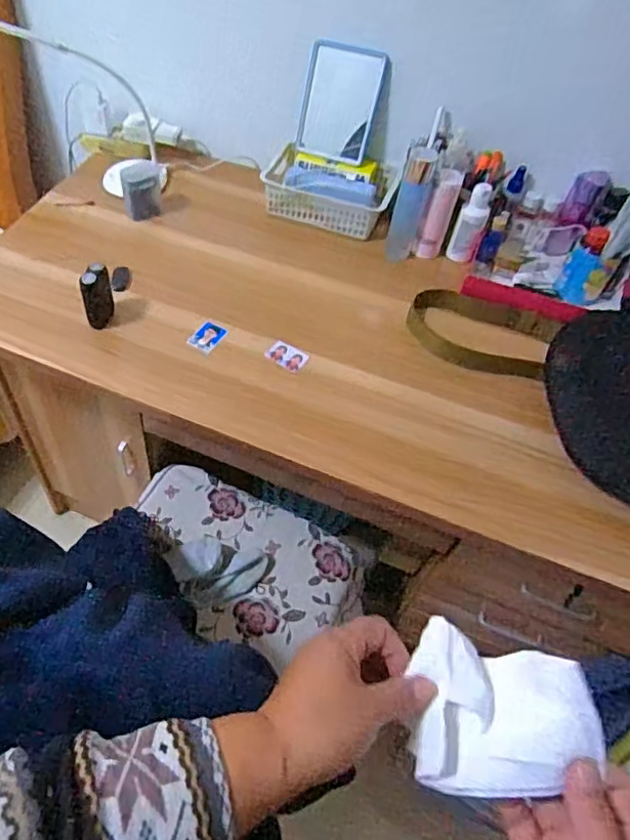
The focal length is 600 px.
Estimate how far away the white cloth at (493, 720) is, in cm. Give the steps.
Edges: (409, 746), (605, 746)
Physical size ≈ 12.4 cm
Apparent size = 605 − 409 = 196 px
Distance from the camera = focal length × physical size / apparent size = 600 × 12.4 / 196 = 38.0 cm
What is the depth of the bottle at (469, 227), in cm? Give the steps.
Edges: (485, 182), (457, 262)
Physical size ≈ 13.7 cm
Apparent size = √((485 − 457)² + (262 − 182)²) = 85 px
Distance from the camera = focal length × physical size / apparent size = 600 × 13.7 / 85 = 96.7 cm
